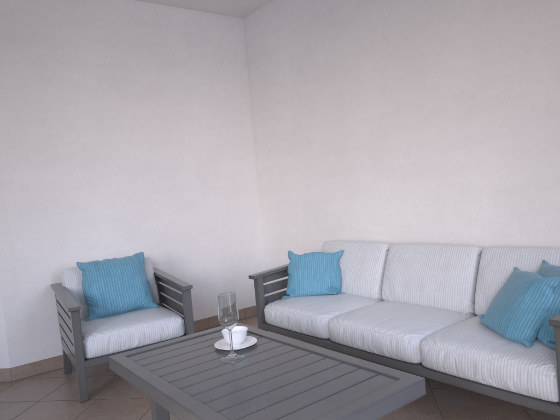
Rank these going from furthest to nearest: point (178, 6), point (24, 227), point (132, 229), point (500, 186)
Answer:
point (178, 6)
point (132, 229)
point (24, 227)
point (500, 186)

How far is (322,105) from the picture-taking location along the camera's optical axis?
3.96m

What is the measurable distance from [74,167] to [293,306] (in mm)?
2016

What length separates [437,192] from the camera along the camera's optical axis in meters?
3.17

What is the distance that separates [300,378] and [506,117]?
1924mm

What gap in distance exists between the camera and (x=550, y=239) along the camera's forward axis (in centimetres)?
263

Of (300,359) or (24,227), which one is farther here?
(24,227)

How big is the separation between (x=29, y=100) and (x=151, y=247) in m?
1.46

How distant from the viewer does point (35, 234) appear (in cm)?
359

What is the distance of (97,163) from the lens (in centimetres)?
387

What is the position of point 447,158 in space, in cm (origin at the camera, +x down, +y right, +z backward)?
(-33, 107, -309)

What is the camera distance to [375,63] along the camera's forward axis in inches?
137

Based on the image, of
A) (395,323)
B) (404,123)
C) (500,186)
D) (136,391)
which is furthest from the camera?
(404,123)

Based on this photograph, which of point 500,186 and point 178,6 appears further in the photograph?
point 178,6

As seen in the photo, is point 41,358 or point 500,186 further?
point 41,358

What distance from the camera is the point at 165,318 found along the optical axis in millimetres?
3303

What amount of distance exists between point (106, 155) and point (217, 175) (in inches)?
40.4

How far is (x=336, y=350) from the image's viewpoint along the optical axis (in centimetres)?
288

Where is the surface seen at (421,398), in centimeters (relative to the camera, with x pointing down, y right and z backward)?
(101, 76, -260)

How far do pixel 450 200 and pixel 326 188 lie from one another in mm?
1162

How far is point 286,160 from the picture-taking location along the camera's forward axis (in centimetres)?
441

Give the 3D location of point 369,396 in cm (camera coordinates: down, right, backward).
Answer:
(62, 30, -160)

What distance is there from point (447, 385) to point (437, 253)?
76 centimetres
